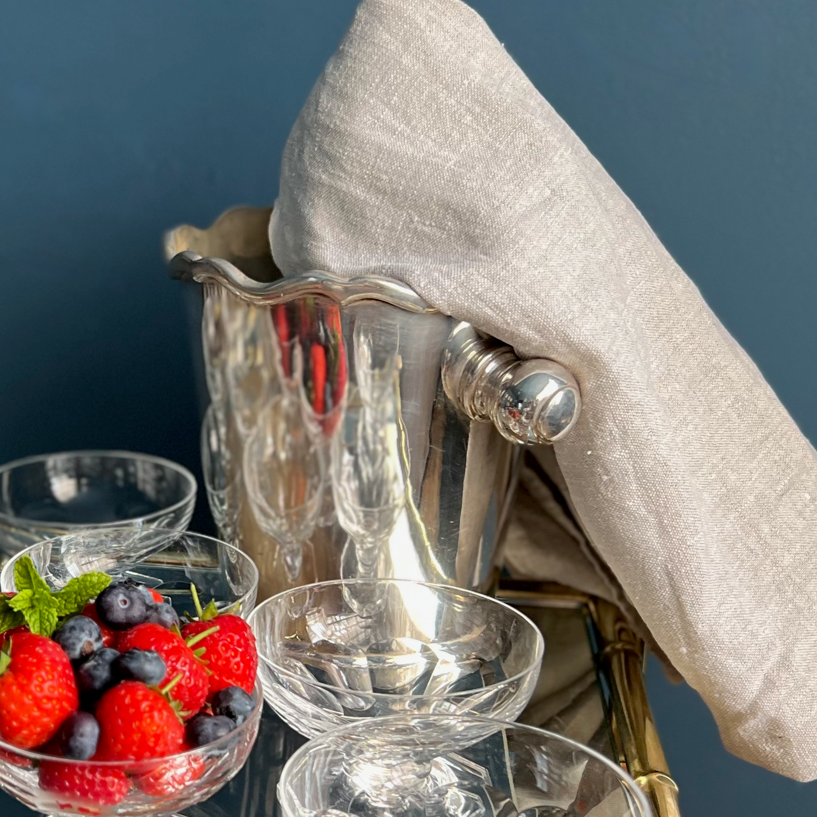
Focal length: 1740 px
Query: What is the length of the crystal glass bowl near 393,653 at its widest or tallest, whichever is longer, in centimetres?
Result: 10.9 centimeters
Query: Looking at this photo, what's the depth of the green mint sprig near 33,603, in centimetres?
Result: 59.7 centimeters
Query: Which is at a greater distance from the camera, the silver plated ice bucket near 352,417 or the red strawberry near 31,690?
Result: The silver plated ice bucket
